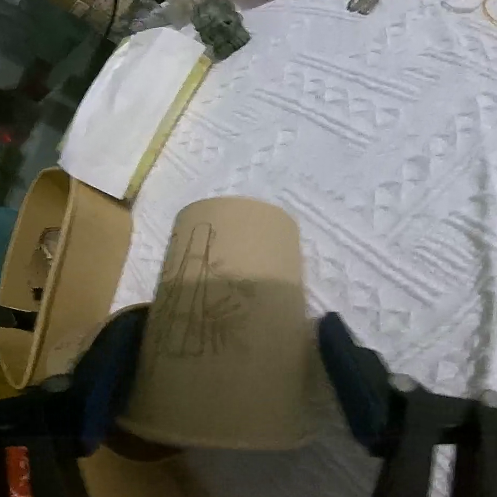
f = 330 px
<question>For my lab report, what is the width of the brown paper cup seen at [224, 368]?</question>
<answer>2.1 inches.</answer>
<question>Depth reading at the brown paper cup seen at [224, 368]?</question>
<answer>3.3 inches.</answer>
